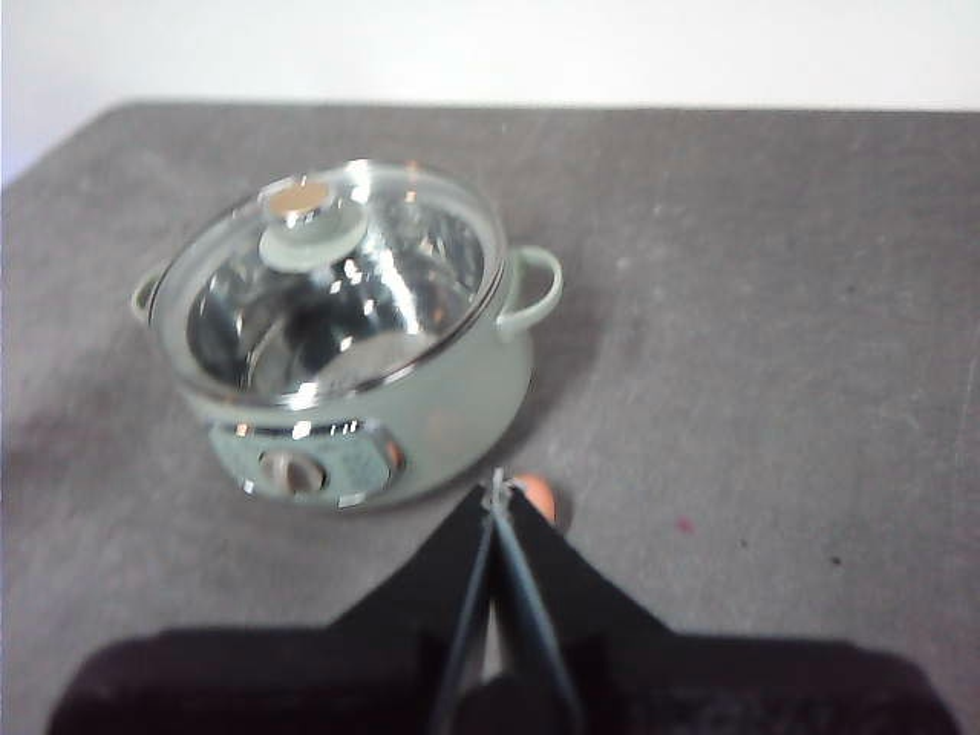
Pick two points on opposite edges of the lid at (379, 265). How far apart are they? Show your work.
Actual size: about 23.4 cm
Edge pixels: (157, 337), (500, 227)
Size in pixels = sqrt((500 - 157)^2 + (337 - 227)^2) = 360 px
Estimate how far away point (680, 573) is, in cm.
42.4
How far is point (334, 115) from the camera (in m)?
0.897
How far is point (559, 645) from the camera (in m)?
0.076
